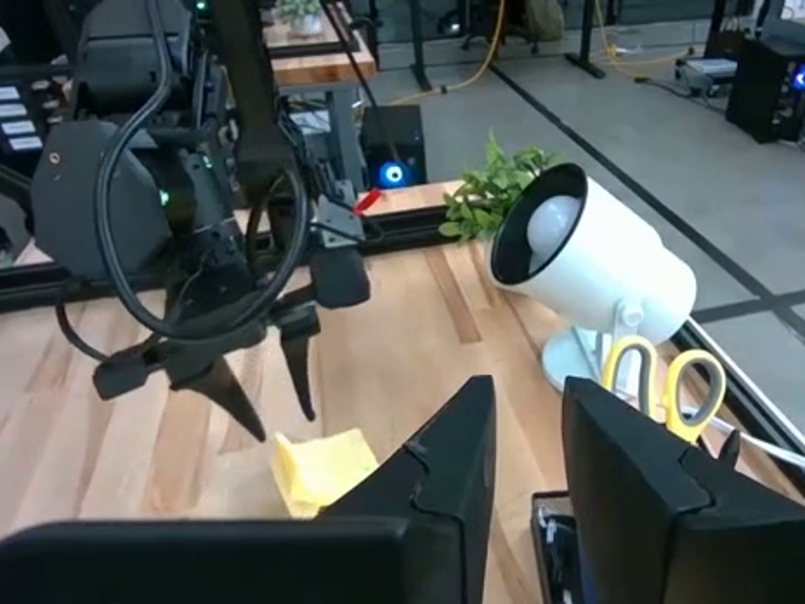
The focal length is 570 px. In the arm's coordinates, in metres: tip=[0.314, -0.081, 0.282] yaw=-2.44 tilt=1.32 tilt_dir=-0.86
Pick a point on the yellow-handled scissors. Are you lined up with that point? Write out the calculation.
Yellow-handled scissors: at (644, 347)
Spot straight below the gripper: below the picture
Error right in the picture: about 0.078 m
Error up in the picture: about 0.185 m
Picture right, in the arm's axes = (cos(yaw), sin(yaw)) = (cos(-2.44), sin(-2.44)) = (-0.764, -0.645)
Picture up, in the arm's axes = (-sin(yaw), cos(yaw)) = (0.645, -0.764)
Move = error right * picture right + error up * picture up = 0.078 * (-0.764, -0.645) + 0.185 * (0.645, -0.764) = (0.060, -0.192) m
New position = tip + move = (0.314, -0.081) + (0.060, -0.192) = (0.374, -0.273) m
Distance to move = sqrt(0.060^2 + (-0.192)^2) = 0.201 m
Lined up (within 0.02 m)? 0.201 >= 0.02, so no
